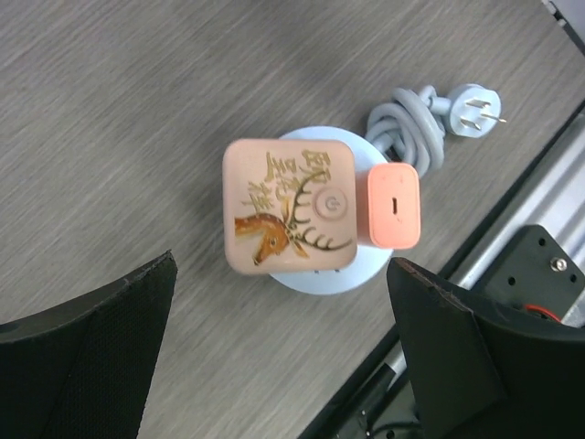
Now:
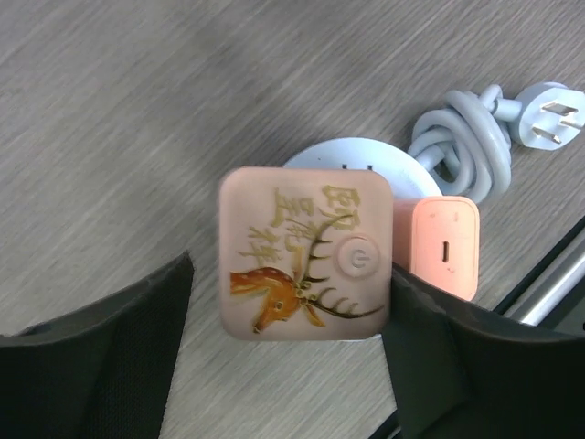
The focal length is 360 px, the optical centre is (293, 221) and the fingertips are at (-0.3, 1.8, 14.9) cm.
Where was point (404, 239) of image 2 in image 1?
[364, 199]
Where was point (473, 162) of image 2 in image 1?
[414, 143]
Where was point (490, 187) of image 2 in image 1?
[429, 164]
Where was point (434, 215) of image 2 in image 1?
[385, 177]
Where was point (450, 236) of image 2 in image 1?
[397, 194]
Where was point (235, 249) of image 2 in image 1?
[238, 199]
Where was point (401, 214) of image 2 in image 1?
[361, 181]
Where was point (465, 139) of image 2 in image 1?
[408, 125]
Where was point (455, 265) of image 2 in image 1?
[402, 216]
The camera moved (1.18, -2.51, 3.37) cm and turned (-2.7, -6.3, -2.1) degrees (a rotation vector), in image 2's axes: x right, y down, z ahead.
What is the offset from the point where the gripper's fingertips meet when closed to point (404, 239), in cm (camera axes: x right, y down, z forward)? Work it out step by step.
In image 1: (364, 199)
Lens distortion: small
Corrected for the turn = (364, 199) rotated by (2.7, 6.3, 2.1) degrees = (408, 184)
Parallax in y = 184 - 239 = -55 px
Pixels from centre = 184 - 221 = -37 px
Depth = (focal length · move down - pixels from centre · move ahead) / parallax = (360 · (-2.51) - (-37) · 3.37) / (-55) = (-903.6 - (-124.69)) / (-55) = -778.91 / (-55) = 14.2 cm
Right of the camera = (x - centre x) · depth / focal length = (404 - 293) · 14.2 / 360 = 4.4 cm
Down from the camera = (y - centre y) · depth / focal length = (239 - 221) · 14.2 / 360 = 0.7 cm
From the fingertips = (right, down, depth) - fingertips = (4.4, 0.7, 14.2) - (-0.3, 1.8, 14.9) = (4.7, -1.1, -0.7) cm
Would the fingertips close on that exact spot? maybe
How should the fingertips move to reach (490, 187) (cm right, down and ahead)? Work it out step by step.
In image 1: (429, 164)
Lens distortion: small
Corrected for the turn = (429, 164) rotated by (2.7, 6.3, 2.1) degrees = (480, 149)
Parallax in y = 149 - 187 = -38 px
Pixels from centre = 149 - 221 = -72 px
Depth = (focal length · move down - pixels from centre · move ahead) / parallax = (360 · (-2.51) - (-72) · 3.37) / (-38) = (-903.6 - (-242.64)) / (-38) = -660.96 / (-38) = 17.4 cm
Right of the camera = (x - centre x) · depth / focal length = (490 - 293) · 17.4 / 360 = 9.5 cm
Down from the camera = (y - centre y) · depth / focal length = (187 - 221) · 17.4 / 360 = -1.6 cm
From the fingertips = (right, down, depth) - fingertips = (9.5, -1.6, 17.4) - (-0.3, 1.8, 14.9) = (9.8, -3.4, 2.5) cm
Would the fingertips close on that exact spot? no
